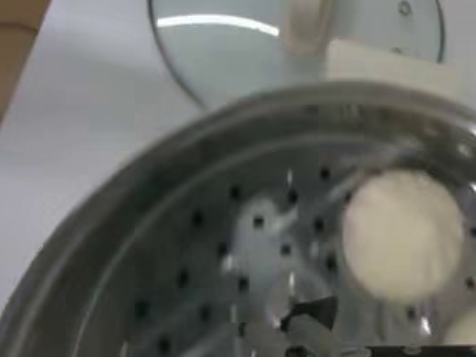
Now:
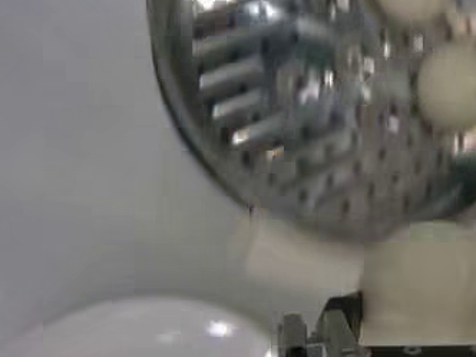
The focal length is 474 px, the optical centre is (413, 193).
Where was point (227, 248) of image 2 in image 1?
out of view
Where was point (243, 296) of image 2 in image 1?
out of view
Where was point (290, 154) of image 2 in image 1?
out of view
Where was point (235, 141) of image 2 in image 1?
out of view
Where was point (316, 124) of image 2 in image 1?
out of view
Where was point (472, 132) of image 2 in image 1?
out of view
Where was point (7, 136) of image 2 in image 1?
out of view
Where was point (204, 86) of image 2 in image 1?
out of view
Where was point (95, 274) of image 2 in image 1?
out of view
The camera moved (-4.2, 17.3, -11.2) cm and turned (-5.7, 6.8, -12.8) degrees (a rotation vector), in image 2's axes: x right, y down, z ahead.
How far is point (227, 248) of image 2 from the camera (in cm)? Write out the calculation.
Match in image 1: out of view, so can't triangulate
Estimated depth ≈ 47.8 cm
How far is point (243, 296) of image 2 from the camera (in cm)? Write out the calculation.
Match in image 1: out of view, so can't triangulate
Estimated depth ≈ 48.3 cm
